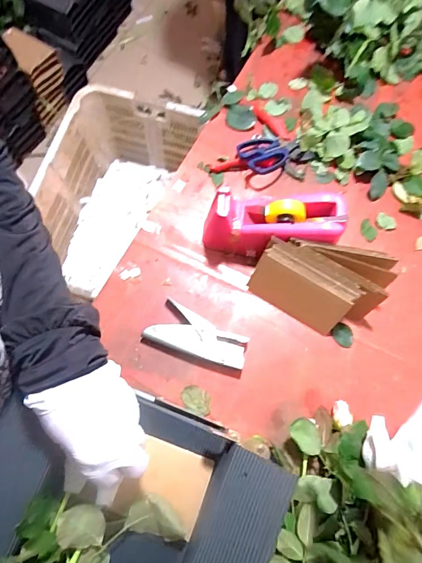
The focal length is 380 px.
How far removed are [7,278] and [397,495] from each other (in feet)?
1.21

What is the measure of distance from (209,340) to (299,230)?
20.3 centimetres

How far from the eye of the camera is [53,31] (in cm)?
154.9

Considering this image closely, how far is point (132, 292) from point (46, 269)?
248mm

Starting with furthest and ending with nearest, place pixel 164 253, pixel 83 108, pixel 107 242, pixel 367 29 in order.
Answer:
1. pixel 107 242
2. pixel 83 108
3. pixel 367 29
4. pixel 164 253

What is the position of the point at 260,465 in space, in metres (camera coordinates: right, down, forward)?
(0.046, 0.172, 0.350)

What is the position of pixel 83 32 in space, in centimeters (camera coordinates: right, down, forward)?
(-51.7, -100.9, 152.0)

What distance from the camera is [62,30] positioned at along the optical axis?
1535 mm

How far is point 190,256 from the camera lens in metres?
0.61

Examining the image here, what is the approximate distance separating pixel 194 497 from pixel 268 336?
25.1 centimetres

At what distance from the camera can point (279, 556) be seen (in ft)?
1.46

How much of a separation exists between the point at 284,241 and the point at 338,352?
0.19m

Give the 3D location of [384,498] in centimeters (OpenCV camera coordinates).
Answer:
(14.5, 18.1, 31.4)

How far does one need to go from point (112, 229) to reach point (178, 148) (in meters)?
0.40

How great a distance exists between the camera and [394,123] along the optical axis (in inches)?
26.51

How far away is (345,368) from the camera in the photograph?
55.5 centimetres

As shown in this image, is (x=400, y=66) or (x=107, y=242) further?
(x=107, y=242)

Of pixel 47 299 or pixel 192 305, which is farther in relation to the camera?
pixel 192 305

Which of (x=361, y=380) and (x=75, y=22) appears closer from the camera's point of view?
(x=361, y=380)

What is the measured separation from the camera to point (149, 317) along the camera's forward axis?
0.58m

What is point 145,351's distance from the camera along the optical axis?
22.14 inches

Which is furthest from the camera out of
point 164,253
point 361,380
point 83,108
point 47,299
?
point 83,108

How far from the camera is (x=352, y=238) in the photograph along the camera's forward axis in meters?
0.64
